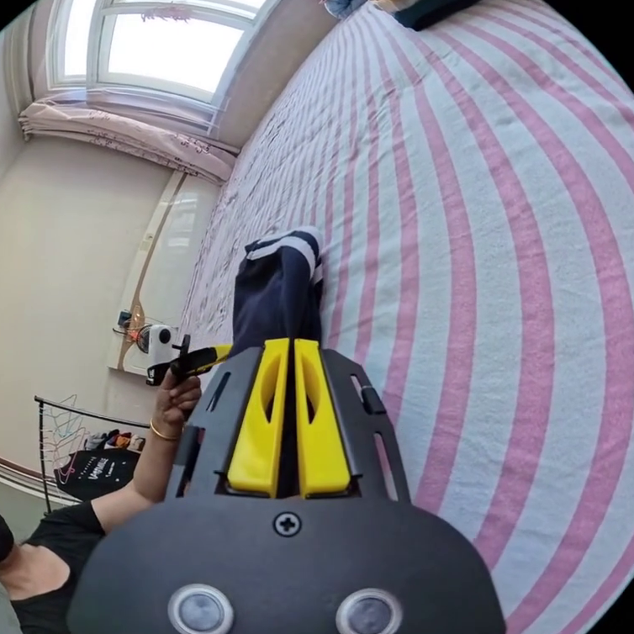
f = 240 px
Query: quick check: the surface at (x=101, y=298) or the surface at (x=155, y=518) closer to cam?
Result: The surface at (x=155, y=518)
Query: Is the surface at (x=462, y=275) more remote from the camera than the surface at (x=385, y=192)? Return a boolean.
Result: False
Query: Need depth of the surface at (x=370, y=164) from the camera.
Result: 22.6 cm
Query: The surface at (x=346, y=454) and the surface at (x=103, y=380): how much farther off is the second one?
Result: 135.9 cm
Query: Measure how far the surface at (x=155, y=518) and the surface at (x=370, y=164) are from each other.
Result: 30.2 cm
